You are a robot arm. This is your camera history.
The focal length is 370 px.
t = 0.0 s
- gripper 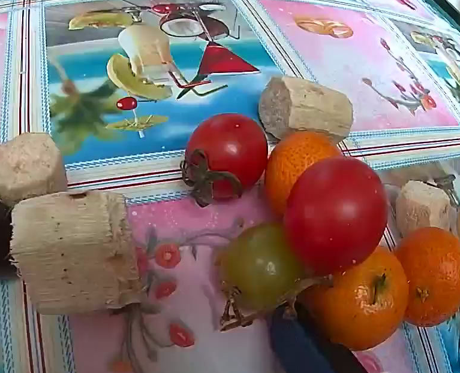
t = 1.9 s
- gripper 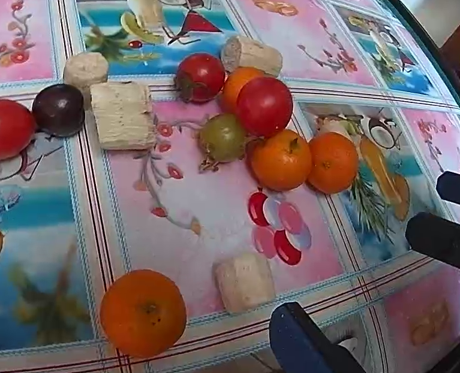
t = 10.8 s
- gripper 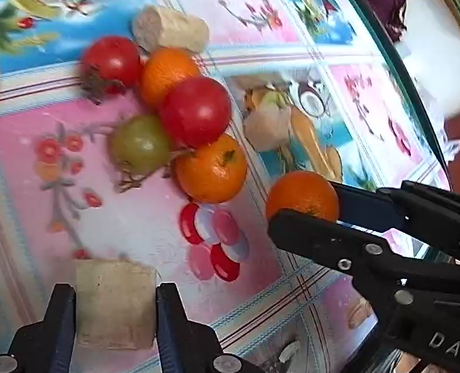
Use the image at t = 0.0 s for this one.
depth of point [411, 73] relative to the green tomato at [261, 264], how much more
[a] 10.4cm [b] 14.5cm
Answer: b
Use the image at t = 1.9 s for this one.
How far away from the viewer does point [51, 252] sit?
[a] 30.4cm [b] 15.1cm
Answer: b
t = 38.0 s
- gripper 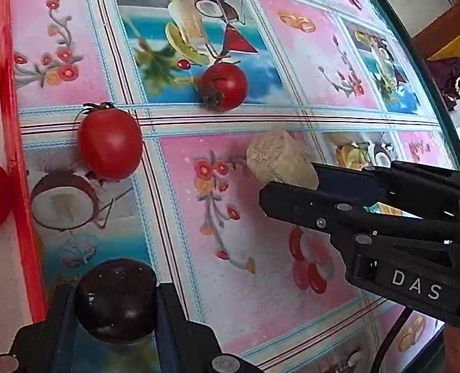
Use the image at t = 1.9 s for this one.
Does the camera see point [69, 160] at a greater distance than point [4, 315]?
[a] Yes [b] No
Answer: a
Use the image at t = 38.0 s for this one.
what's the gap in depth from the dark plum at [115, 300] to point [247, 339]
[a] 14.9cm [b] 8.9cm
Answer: b
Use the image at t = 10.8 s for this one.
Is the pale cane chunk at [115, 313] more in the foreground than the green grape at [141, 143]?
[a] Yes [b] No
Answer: a
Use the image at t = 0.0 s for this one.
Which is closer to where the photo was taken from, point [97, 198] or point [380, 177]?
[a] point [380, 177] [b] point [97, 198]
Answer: b
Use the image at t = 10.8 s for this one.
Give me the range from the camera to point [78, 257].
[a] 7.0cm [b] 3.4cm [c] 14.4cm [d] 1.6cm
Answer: c
